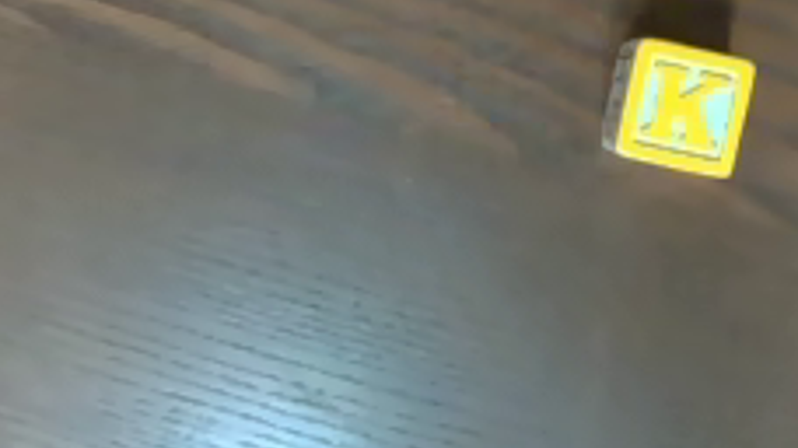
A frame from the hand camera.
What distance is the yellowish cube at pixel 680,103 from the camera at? 285 mm or so.
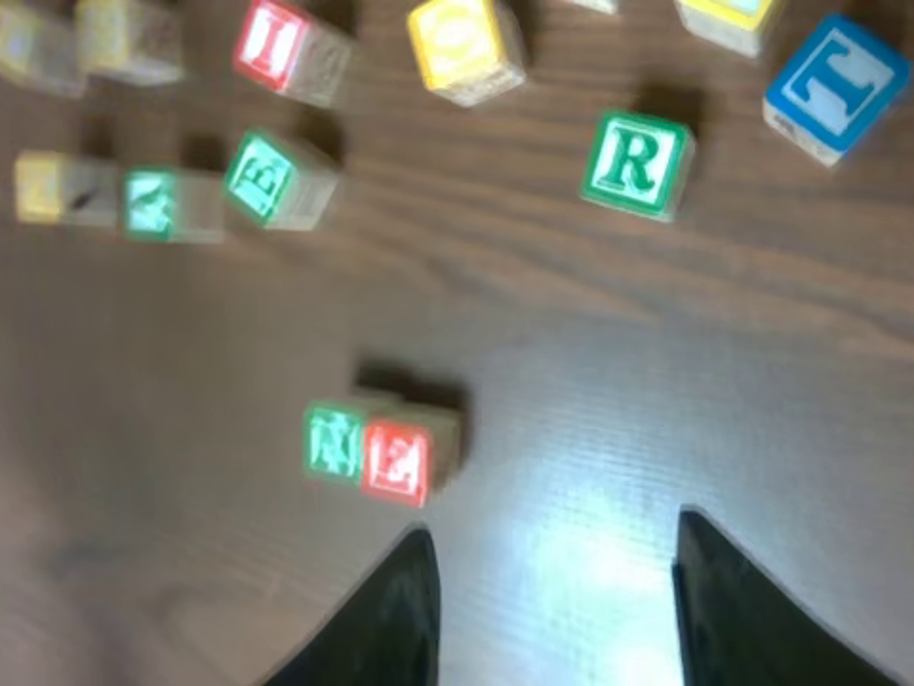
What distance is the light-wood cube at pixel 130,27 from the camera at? 275 mm or so.
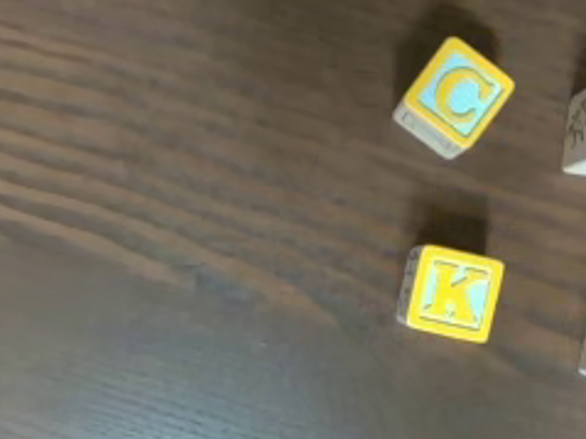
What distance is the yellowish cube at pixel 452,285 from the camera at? 285 mm or so.
